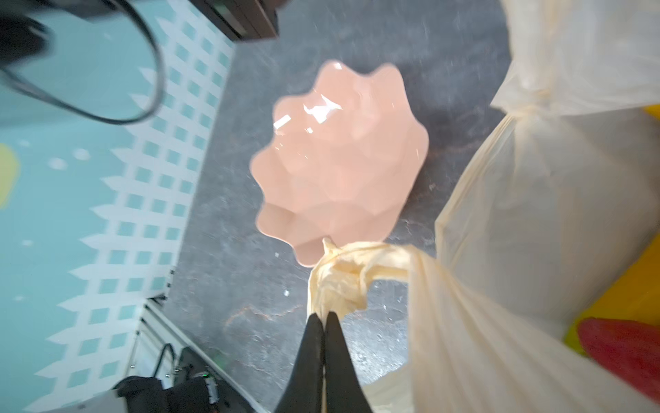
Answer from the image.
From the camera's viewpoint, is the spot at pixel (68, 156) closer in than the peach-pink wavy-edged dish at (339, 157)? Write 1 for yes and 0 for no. 0
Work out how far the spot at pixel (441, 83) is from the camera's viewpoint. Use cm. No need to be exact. ~30 centimetres
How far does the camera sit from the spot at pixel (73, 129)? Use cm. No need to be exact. ~44 centimetres
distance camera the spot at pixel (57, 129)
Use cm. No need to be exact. ~42 centimetres
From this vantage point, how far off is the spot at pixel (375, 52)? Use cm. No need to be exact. ~37 centimetres
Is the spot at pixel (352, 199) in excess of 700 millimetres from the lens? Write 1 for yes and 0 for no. 0
